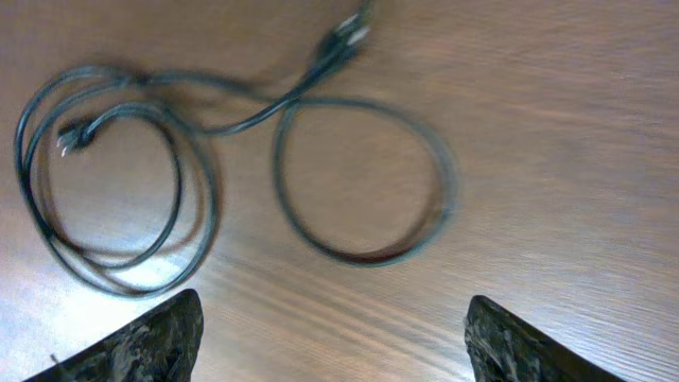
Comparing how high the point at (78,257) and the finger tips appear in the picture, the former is higher.
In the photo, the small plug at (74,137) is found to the left of the gripper.
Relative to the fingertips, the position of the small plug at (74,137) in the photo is higher.
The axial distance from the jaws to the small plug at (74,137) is 230 millimeters.
